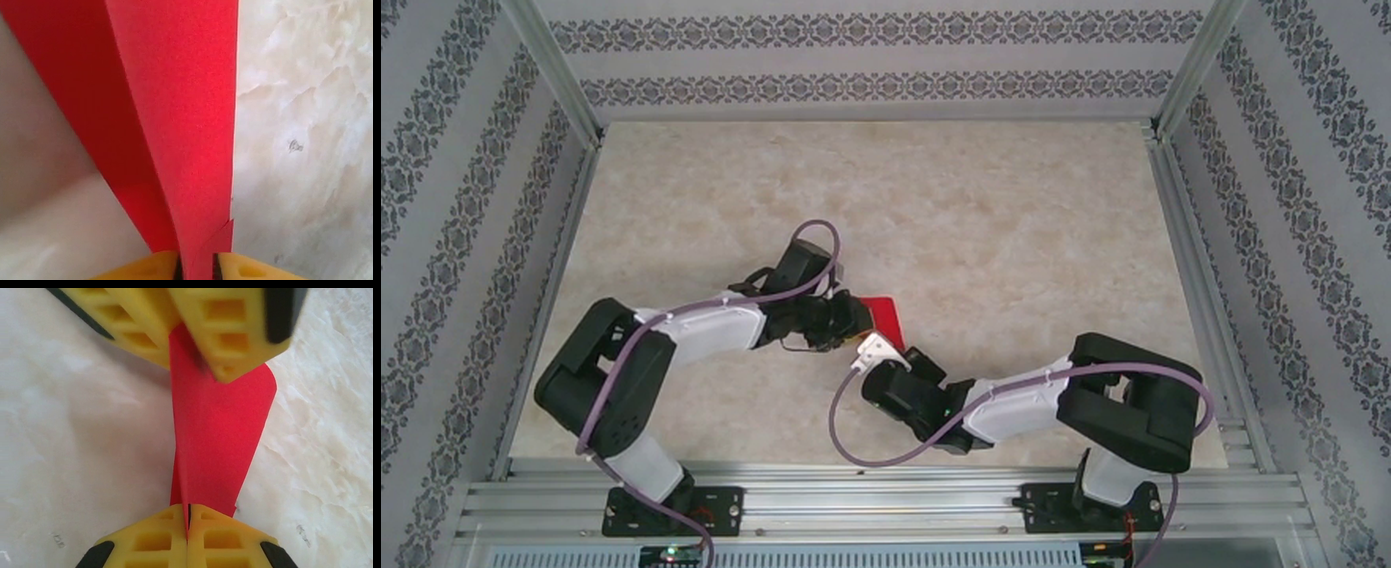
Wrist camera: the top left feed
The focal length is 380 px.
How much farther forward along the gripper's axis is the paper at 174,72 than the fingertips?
0.038 m in the pointing direction.
